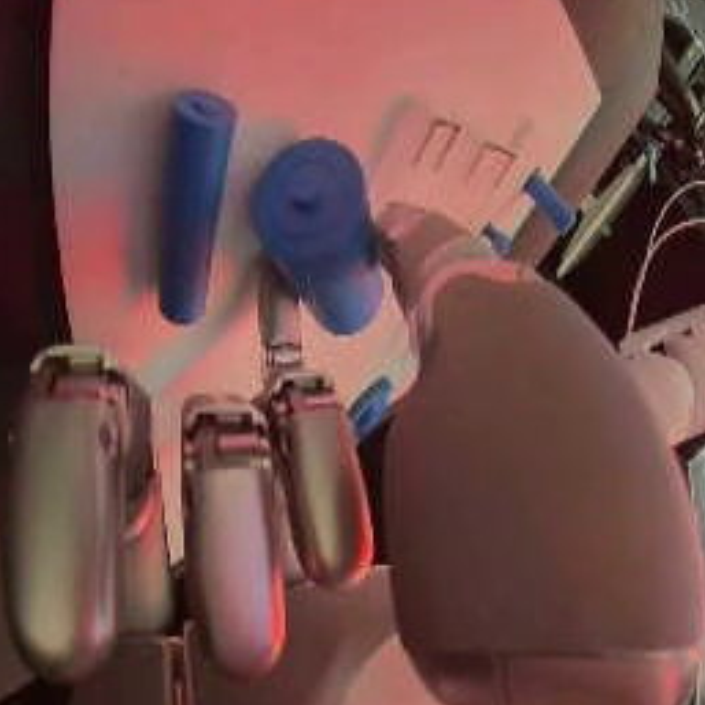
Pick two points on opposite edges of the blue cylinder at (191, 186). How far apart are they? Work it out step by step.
Actual span ~ 4.8 cm
Opposite edges: (170, 323), (206, 95)
Span in pixels = sqrt((206 - 170)**2 + (323 - 95)**2) = 231 px
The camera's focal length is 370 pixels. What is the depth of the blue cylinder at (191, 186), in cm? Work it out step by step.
Depth = focal length * actual span / span in pixels = 370 * 4.8 / 231 = 7.7 cm
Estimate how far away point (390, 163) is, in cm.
13.3
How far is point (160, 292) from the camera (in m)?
0.088
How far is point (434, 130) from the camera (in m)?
0.121
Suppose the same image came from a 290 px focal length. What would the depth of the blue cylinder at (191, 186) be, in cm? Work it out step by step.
Depth = focal length * actual span / span in pixels = 290 * 4.8 / 231 = 6.0 cm
